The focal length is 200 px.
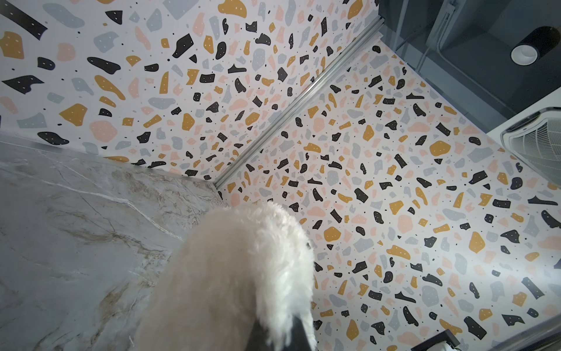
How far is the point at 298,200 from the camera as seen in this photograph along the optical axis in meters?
0.855

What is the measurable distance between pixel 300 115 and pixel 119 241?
29.83 inches

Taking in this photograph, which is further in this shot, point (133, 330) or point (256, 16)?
point (256, 16)

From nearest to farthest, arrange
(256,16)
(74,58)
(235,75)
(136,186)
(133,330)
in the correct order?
(133,330) < (74,58) < (256,16) < (136,186) < (235,75)

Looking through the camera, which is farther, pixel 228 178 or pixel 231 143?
pixel 228 178

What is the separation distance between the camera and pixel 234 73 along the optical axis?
1.923ft

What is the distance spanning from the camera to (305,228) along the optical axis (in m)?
0.832

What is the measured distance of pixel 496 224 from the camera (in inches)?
25.68

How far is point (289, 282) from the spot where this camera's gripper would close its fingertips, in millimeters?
10

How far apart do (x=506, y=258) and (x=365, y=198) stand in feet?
1.457

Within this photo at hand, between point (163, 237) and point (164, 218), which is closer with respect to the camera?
point (163, 237)

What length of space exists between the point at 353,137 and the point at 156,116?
0.710m

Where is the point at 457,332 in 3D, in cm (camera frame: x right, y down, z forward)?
(58.2, 44.2, 63.4)

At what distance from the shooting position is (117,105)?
1.536 ft

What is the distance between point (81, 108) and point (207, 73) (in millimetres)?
289

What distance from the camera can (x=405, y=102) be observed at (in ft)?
2.588

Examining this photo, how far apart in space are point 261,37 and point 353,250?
74.5 centimetres

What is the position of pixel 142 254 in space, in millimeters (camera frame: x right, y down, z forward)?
(-297, 143, 435)

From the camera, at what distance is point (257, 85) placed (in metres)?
0.671

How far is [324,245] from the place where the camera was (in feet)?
2.633

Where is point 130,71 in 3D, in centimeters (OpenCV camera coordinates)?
(-32.3, -23.3, 43.4)

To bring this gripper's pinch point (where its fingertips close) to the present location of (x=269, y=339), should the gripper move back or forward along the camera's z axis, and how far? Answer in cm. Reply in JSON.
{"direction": "back", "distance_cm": 3.1}

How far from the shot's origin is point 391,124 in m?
0.794

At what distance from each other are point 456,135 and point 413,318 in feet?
2.079

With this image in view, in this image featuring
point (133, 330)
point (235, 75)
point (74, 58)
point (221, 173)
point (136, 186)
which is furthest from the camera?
point (221, 173)

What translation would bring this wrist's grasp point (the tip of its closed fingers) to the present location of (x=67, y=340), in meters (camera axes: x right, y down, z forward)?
(-0.292, 0.151, 0.180)

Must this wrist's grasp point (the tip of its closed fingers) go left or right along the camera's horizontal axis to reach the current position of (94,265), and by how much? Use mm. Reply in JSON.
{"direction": "left", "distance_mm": 327}
